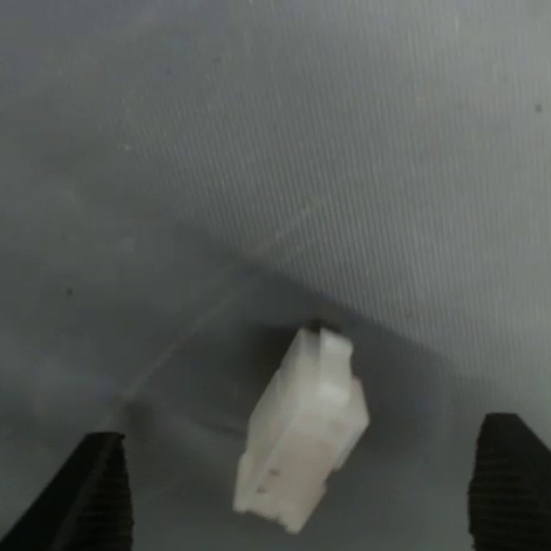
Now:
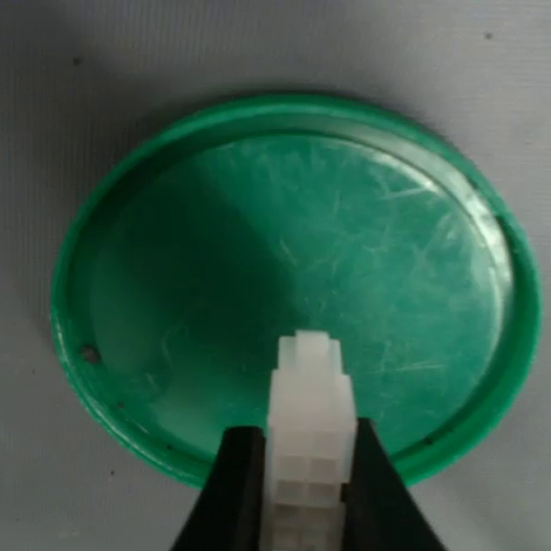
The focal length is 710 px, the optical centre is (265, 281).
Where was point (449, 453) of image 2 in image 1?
out of view
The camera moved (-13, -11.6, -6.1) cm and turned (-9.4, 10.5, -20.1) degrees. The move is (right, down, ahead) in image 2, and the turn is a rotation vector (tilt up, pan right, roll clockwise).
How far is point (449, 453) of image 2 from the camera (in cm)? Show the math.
Same point in image 1: out of view, so can't triangulate
Estimated depth ~ 14.4 cm
